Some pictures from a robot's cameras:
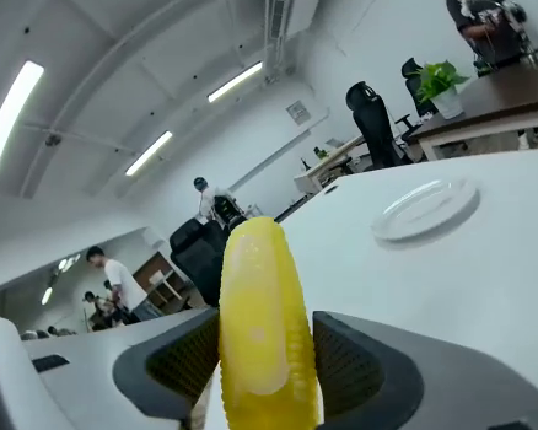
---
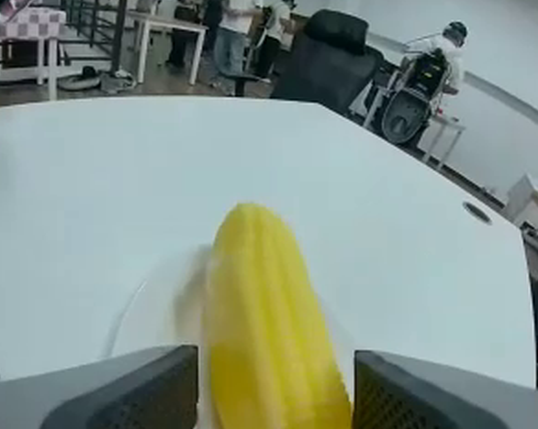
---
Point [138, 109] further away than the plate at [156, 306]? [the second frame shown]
yes
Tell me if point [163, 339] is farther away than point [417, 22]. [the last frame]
no
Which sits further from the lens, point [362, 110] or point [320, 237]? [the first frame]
Measured from the camera, the farther of point [320, 237] and point [362, 110] is point [362, 110].
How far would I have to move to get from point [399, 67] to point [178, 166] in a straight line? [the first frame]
Point [178, 166] lies at a distance from point [399, 67] of about 5.10 m.
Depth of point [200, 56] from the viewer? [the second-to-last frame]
From the lens, point [200, 56] is about 2.61 m away.
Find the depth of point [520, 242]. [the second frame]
Relative to the camera, point [520, 242] sits at a depth of 0.42 m.
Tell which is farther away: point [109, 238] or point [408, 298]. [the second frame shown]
Between point [109, 238] and point [408, 298], the object deeper in the scene is point [408, 298].
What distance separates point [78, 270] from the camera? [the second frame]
The camera sees point [78, 270] at a depth of 0.15 m.
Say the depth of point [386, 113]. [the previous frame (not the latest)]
Point [386, 113] lies at roughly 1.31 m from the camera.
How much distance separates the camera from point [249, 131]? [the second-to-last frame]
From the lens, point [249, 131] is about 4.55 m away.
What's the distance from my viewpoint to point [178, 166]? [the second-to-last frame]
The camera depth at point [178, 166] is 4.61 m.
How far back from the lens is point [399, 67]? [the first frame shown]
The depth of point [399, 67] is 1.97 m.
